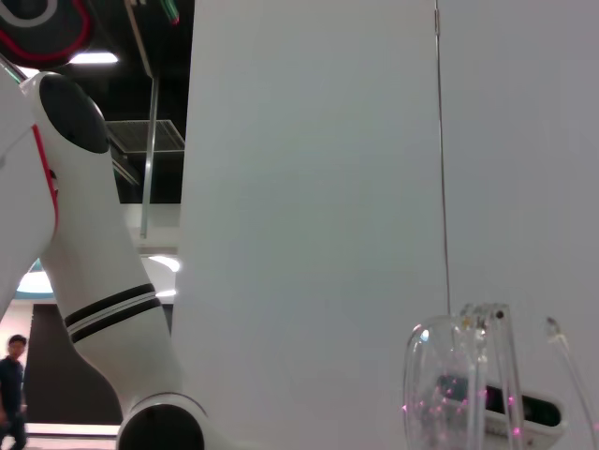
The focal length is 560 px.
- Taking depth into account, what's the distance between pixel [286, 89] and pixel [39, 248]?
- 557 mm
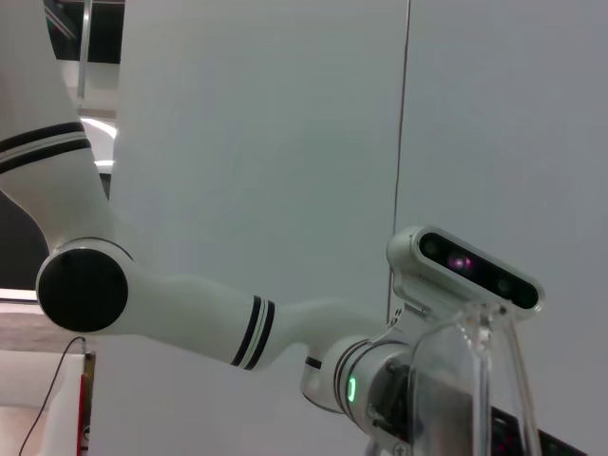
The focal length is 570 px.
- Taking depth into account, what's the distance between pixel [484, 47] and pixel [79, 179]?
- 555 mm
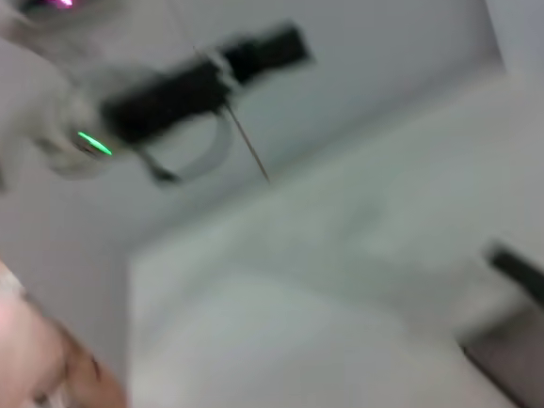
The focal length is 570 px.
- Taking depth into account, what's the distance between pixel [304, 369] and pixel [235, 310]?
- 134 mm
